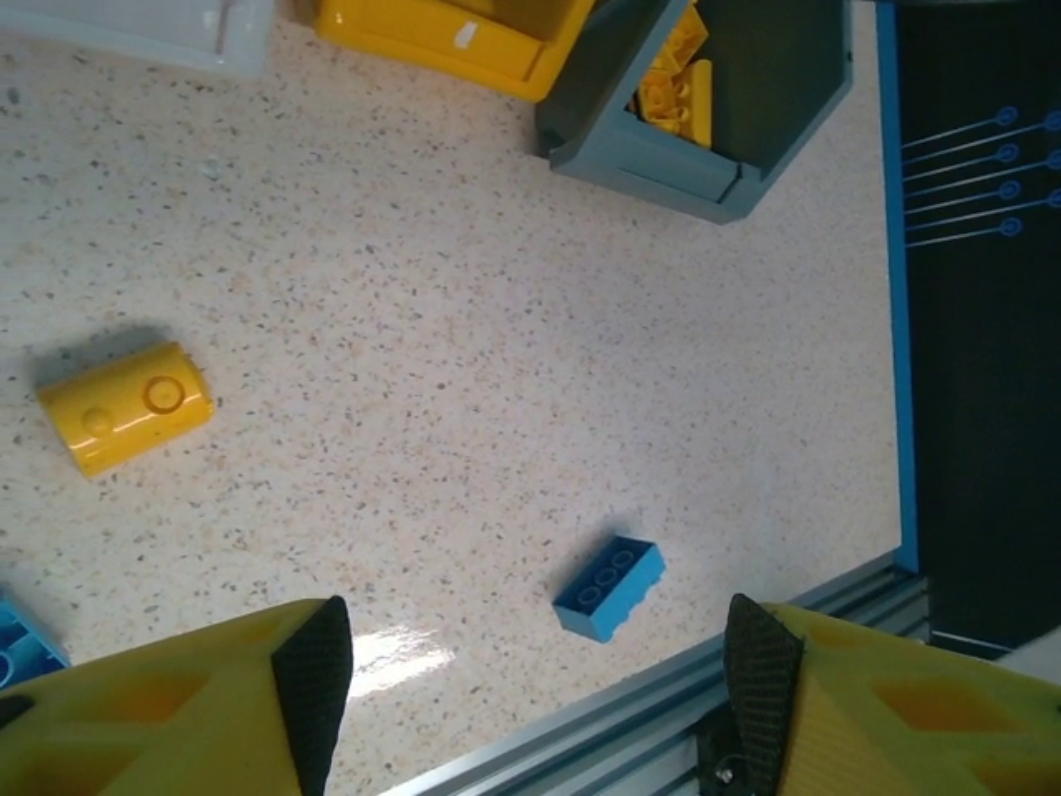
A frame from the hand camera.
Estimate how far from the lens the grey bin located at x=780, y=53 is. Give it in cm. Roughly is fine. 39 cm.
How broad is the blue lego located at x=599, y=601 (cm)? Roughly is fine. Looks like 4 cm.
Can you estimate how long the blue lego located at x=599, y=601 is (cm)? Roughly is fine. Somewhere around 7 cm.
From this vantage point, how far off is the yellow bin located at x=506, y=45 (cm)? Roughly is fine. About 30 cm.
